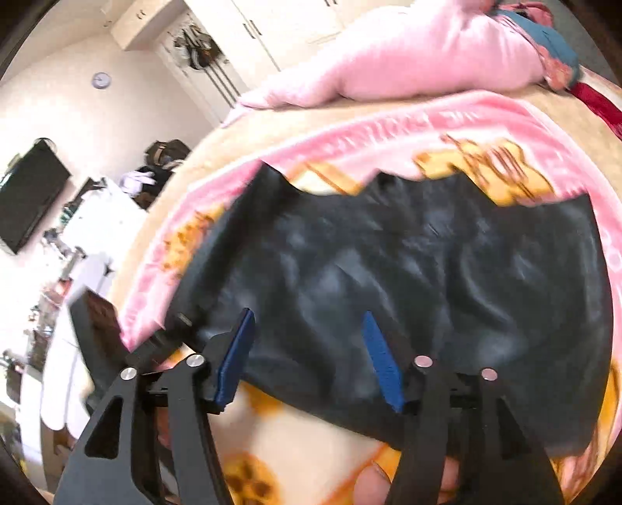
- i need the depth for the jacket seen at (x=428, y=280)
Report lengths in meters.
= 0.19
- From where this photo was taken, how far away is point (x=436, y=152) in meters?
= 0.33
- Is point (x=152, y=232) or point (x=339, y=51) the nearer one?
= point (x=339, y=51)
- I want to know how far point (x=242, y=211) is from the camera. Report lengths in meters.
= 0.31
